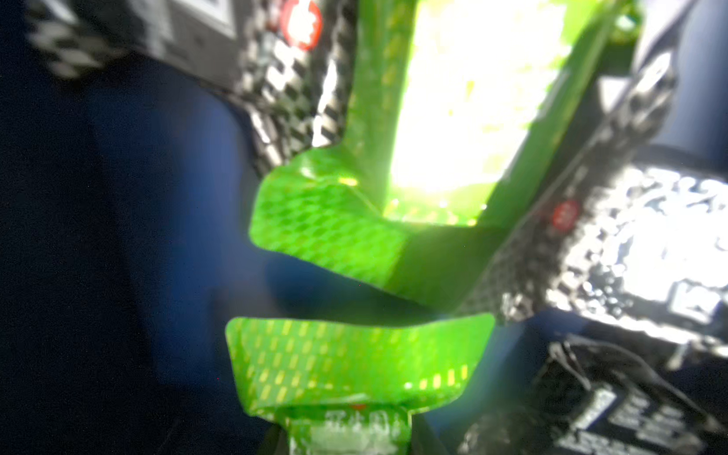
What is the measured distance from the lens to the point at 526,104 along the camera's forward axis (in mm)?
56

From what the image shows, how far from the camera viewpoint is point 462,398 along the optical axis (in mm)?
107

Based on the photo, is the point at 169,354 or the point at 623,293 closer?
the point at 623,293

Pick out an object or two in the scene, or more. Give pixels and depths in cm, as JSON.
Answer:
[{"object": "green packet", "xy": [347, 369], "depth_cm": 6.8}]

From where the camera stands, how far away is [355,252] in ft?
0.268

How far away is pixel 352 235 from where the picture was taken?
0.080 metres

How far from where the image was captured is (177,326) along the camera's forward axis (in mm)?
99

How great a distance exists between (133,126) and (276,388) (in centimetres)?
7.3

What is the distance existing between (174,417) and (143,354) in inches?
1.32

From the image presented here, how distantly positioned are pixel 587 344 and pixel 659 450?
33 millimetres

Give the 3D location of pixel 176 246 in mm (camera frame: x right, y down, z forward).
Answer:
(-58, 6, 88)

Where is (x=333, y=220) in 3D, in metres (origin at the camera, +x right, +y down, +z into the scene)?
(-0.008, -0.002, 0.077)

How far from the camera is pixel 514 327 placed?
9.5 centimetres

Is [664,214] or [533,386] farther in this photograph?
[533,386]

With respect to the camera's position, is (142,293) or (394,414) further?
(142,293)

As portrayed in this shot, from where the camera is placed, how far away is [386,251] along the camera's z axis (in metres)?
0.082

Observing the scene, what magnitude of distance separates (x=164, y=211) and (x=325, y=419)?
0.071 metres

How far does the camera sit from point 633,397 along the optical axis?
0.081m
